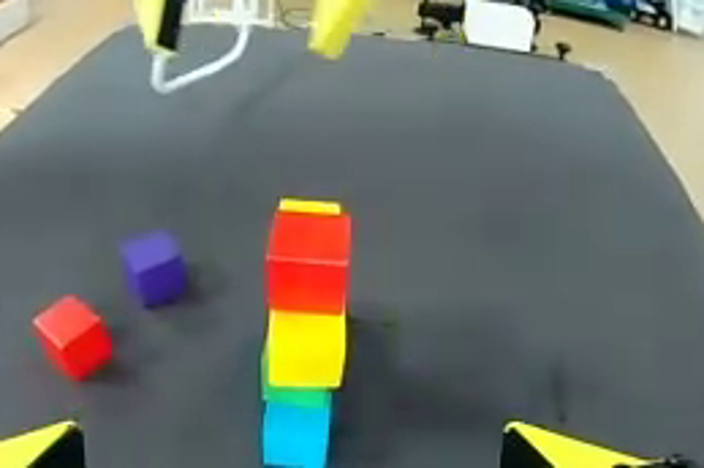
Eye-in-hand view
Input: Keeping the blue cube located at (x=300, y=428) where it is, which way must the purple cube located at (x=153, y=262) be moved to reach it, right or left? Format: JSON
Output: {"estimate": "right"}
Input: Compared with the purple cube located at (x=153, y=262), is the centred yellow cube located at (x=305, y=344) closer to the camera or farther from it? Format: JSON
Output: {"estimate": "closer"}
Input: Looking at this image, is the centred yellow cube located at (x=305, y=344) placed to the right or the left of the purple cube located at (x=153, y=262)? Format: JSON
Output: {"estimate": "right"}
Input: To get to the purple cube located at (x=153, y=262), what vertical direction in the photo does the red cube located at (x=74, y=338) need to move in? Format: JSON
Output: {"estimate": "up"}
